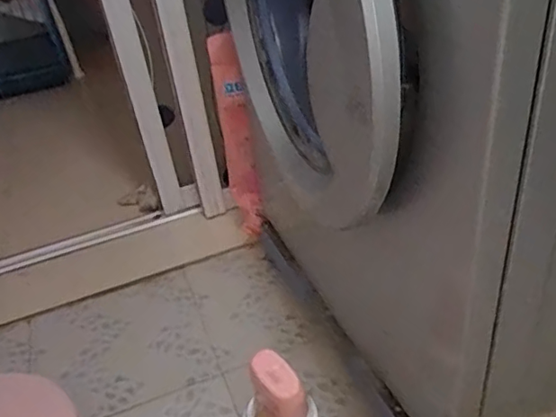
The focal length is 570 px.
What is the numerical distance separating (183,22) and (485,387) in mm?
822

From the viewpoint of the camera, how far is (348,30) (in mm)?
419

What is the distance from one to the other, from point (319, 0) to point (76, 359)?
0.764 meters

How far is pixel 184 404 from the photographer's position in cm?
86.9

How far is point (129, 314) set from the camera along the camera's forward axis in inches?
40.48

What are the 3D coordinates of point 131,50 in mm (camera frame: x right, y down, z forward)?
(-281, -304, 1090)

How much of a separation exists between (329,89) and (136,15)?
718mm

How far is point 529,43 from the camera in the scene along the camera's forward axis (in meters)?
0.357

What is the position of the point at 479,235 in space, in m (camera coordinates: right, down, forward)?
(0.158, 0.021, 0.442)

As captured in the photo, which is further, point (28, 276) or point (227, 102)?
point (28, 276)

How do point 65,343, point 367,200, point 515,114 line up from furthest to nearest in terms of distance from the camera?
point 65,343 > point 367,200 > point 515,114

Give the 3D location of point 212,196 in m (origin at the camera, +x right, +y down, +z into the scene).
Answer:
(-0.142, -0.026, 1.232)

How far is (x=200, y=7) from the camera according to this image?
1.059m

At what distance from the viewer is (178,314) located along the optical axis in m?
1.014

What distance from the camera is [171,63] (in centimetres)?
107.8

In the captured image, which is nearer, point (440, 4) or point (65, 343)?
point (440, 4)

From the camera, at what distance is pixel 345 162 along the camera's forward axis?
0.508 meters

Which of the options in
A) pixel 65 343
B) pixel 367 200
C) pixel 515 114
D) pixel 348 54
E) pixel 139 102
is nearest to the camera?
pixel 515 114

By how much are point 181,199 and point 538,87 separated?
0.982 meters

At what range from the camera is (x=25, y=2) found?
220.3 centimetres

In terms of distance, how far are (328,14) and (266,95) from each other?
0.330 m

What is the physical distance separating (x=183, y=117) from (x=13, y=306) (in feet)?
1.760

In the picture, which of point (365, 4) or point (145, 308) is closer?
point (365, 4)
